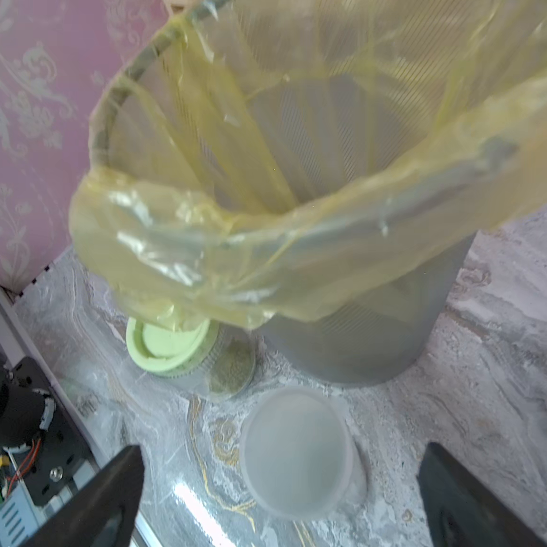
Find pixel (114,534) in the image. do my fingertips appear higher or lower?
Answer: higher
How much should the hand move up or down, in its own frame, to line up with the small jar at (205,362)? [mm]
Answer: 85 down
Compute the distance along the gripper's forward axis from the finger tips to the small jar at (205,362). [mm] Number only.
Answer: 144
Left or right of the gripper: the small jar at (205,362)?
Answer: left
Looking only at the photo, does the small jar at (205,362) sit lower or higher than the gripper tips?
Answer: higher
